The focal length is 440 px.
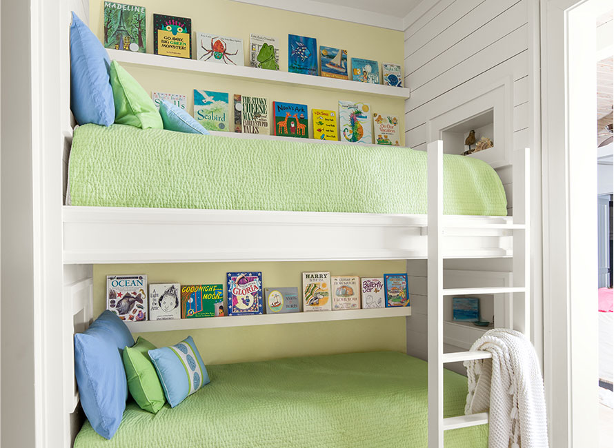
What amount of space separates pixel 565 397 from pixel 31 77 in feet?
7.35

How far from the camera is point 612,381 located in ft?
11.4

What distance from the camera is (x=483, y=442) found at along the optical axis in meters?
1.89

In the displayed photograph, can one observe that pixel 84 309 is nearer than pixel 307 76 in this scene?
Yes

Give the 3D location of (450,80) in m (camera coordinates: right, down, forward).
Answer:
(0.85, -0.85, 2.59)

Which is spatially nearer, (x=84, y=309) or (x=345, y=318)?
(x=84, y=309)

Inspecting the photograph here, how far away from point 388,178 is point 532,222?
0.75 meters

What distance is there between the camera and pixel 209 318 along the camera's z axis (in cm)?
245

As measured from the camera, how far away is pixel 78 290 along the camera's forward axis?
171cm

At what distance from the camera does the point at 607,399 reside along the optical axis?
307 centimetres

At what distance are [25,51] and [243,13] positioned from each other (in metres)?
1.82

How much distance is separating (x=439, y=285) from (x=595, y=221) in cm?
80

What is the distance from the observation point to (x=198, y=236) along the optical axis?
147cm

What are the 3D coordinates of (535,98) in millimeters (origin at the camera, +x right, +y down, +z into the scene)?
(1035, -567, 1977)

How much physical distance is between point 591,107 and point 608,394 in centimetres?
232

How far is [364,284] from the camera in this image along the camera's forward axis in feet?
9.36

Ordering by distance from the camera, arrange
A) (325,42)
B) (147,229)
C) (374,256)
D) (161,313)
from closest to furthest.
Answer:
(147,229) < (374,256) < (161,313) < (325,42)

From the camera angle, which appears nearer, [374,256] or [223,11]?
[374,256]

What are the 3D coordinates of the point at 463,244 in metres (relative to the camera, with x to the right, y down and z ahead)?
(0.66, 0.09, 1.83)

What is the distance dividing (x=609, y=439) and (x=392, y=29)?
2.92 m

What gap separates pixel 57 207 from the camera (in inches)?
51.1

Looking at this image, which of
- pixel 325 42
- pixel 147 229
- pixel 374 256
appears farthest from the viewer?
pixel 325 42

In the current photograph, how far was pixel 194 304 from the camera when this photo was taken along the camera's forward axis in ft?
8.13
